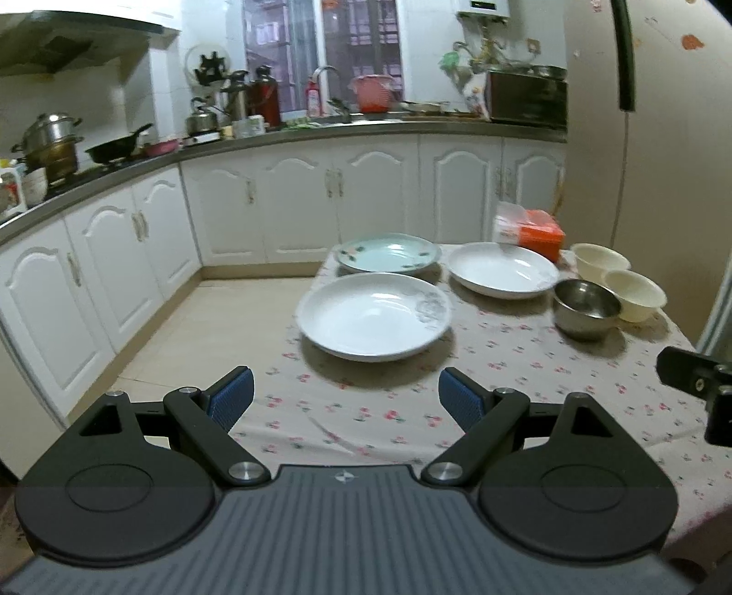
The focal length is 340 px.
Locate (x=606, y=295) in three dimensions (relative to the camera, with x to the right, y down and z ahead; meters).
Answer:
(0.342, 0.000, 0.360)

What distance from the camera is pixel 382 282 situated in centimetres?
47.8

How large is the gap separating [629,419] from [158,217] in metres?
1.484

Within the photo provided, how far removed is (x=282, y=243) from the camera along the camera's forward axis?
162.8 centimetres

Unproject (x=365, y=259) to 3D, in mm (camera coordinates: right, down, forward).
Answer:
(19, -64, 588)

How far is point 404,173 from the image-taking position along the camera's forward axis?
145.2 cm

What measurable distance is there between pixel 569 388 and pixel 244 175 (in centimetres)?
155.7

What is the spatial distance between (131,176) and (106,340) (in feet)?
1.975

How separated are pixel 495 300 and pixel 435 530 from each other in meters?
0.443

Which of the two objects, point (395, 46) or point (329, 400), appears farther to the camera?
point (395, 46)

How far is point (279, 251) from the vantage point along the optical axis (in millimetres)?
1645

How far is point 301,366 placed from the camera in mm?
357

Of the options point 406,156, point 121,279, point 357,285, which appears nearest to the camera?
point 357,285

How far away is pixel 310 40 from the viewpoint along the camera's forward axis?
68.47 inches

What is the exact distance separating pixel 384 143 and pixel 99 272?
1270mm

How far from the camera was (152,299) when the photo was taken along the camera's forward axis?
1.164 metres

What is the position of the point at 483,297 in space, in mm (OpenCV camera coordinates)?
(184, 2, 454)

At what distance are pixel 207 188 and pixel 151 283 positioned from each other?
600mm

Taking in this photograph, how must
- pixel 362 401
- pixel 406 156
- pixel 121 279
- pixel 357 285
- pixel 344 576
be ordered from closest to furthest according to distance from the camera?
pixel 344 576 < pixel 362 401 < pixel 357 285 < pixel 121 279 < pixel 406 156

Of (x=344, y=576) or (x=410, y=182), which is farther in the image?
(x=410, y=182)

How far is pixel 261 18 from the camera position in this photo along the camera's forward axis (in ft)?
5.148

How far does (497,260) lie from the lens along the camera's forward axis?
539 millimetres
